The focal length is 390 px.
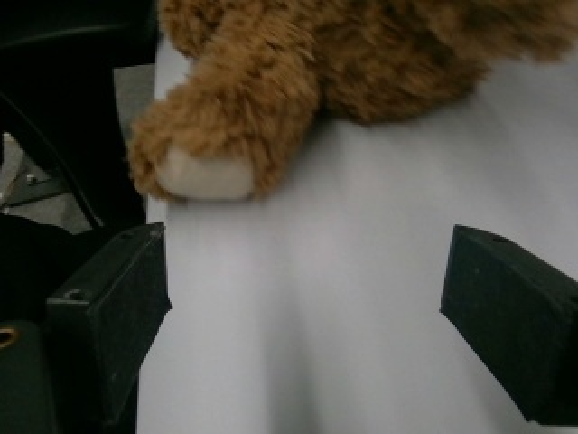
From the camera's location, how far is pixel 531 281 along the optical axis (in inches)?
2.82

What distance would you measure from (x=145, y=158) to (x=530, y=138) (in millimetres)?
184

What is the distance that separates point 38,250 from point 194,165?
0.165 meters

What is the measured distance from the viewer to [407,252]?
17.3cm

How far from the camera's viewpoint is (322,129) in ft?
0.732

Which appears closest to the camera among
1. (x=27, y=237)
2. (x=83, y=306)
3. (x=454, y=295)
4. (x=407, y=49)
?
(x=83, y=306)

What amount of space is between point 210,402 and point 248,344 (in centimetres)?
2.6

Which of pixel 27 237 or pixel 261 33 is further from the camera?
pixel 27 237

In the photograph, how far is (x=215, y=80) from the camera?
16.7 centimetres

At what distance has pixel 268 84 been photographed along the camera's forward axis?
0.170m

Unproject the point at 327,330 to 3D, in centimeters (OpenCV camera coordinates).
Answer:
(1.5, 4.5, 15.9)

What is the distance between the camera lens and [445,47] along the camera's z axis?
0.180 metres

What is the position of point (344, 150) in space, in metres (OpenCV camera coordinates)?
(0.029, -0.035, 0.211)

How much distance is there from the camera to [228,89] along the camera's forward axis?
0.165 meters

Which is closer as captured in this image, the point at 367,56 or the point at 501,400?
the point at 501,400

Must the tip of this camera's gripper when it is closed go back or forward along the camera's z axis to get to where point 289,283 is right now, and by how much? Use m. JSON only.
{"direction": "forward", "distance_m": 0.060}

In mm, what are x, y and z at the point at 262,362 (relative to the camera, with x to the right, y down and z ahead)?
(-10, 58, 155)

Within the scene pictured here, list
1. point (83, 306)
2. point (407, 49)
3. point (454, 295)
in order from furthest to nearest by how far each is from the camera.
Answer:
1. point (407, 49)
2. point (454, 295)
3. point (83, 306)

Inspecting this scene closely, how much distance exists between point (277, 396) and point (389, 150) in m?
0.130

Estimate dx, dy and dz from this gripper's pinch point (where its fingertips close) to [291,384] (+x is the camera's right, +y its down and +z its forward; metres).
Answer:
(-0.001, 0.057, 0.036)

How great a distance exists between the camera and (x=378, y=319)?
0.520 feet

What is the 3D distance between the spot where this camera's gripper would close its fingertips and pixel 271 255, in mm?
71

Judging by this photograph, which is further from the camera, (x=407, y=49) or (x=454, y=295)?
(x=407, y=49)

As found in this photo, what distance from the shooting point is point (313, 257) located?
179 millimetres

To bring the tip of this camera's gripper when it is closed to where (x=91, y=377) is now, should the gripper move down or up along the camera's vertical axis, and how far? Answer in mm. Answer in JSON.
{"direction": "down", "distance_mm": 20}

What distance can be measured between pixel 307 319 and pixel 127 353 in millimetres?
98

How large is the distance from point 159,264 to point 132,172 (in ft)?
0.341
